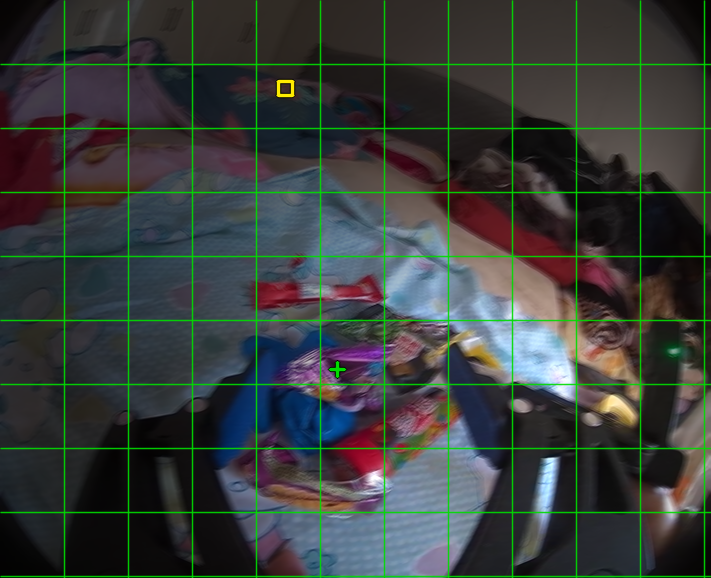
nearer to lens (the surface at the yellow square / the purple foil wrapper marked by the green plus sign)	purple foil wrapper marked by the green plus sign
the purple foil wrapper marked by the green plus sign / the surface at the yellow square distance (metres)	0.86
